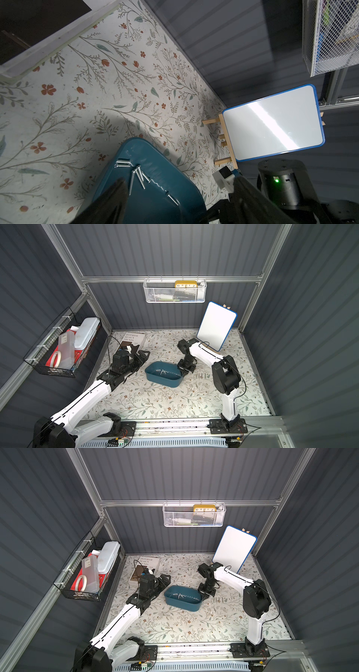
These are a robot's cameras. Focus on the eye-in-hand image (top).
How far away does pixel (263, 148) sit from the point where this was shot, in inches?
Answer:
18.3 inches.
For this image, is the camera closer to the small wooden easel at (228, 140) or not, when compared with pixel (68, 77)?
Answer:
no
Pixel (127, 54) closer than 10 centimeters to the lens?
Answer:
no
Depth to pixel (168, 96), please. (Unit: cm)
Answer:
Looks like 38.5 centimeters.
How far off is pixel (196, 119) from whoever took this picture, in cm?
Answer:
Estimated at 48.4 centimeters.
